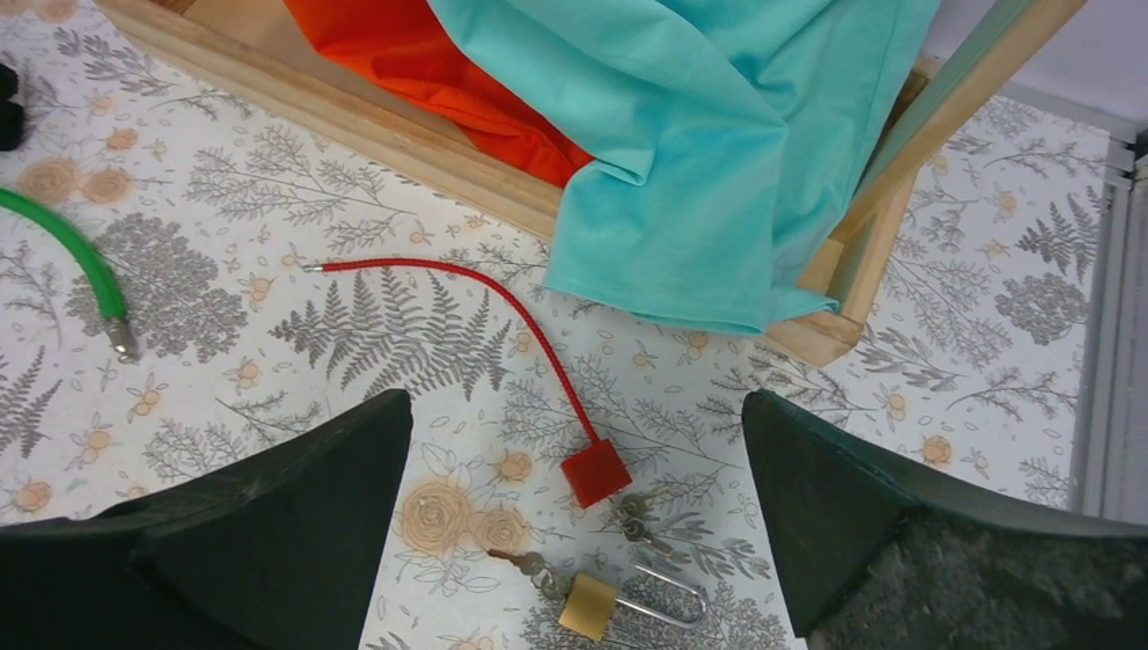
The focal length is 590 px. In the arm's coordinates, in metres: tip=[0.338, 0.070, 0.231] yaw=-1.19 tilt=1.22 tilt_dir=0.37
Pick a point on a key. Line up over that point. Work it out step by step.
Key: pixel (635, 531)
Going straight down, the gripper lands at: (565, 484)
Offset right in the picture ≈ 0.043 m
Offset up in the picture ≈ -0.028 m
Picture right, in the arm's axes = (cos(yaw), sin(yaw)) = (cos(-1.19), sin(-1.19)) = (0.372, -0.928)
Picture up, in the arm's axes = (-sin(yaw), cos(yaw)) = (0.928, 0.372)
Move = offset right × picture right + offset up × picture up = 0.043 × (0.372, -0.928) + (-0.028) × (0.928, 0.372) = (-0.010, -0.050) m
Target = tip + move = (0.338, 0.070) + (-0.010, -0.050) = (0.328, 0.020) m
Distance to move = √((-0.010)² + (-0.050)²) = 0.051 m
Already lined up (within 0.02 m)? 0.051 ≥ 0.02, so no
